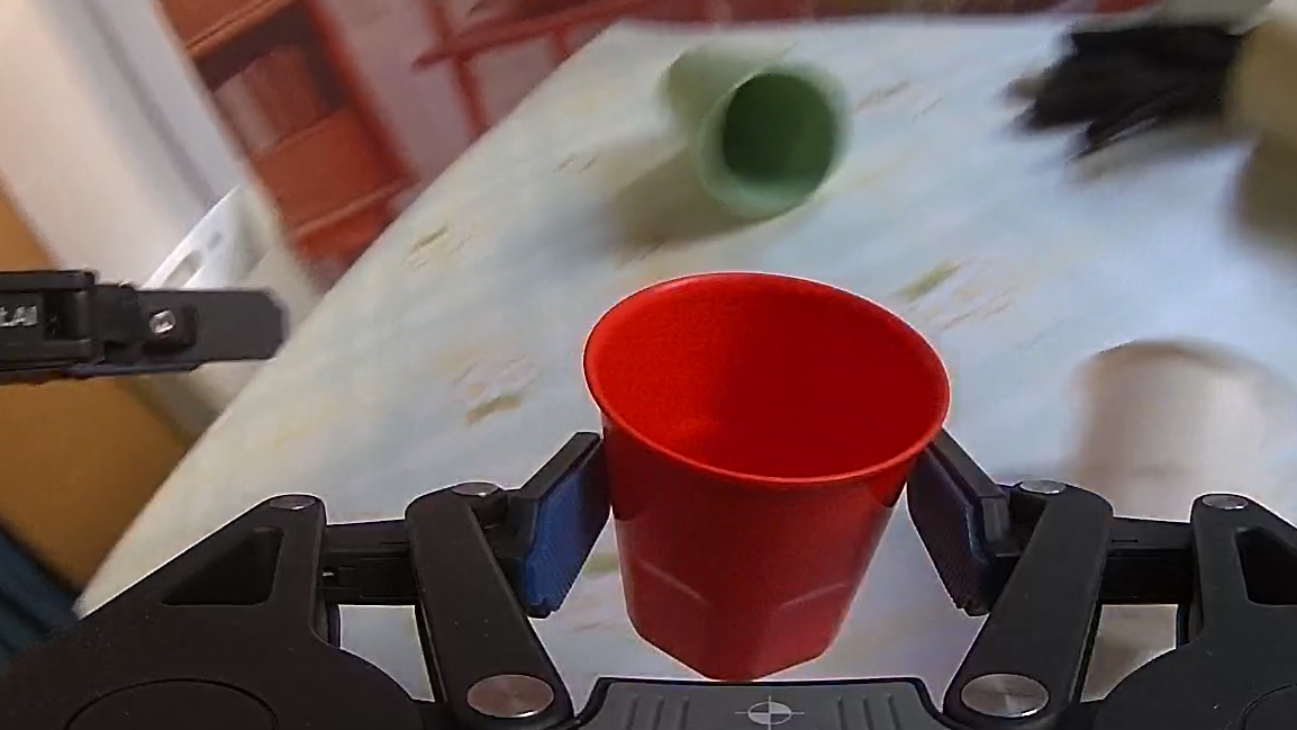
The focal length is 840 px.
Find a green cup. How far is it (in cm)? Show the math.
Pixel: (763, 124)
Opposite edges: (687, 151), (839, 89)
Span in the image = sqrt((839 - 687)**2 + (151 - 89)**2) = 164 px
Physical span ~ 7.7 cm
Depth = focal length * physical span / span in the image = 840 * 7.7 / 164 = 39.4 cm
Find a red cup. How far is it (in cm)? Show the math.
Pixel: (770, 408)
Opposite edges: (639, 632), (814, 283)
Span in the image = sqrt((814 - 639)**2 + (632 - 283)**2) = 390 px
Physical span ~ 6.8 cm
Depth = focal length * physical span / span in the image = 840 * 6.8 / 390 = 14.6 cm
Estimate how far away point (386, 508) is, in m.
0.32
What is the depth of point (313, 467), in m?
0.35
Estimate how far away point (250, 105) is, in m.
0.87
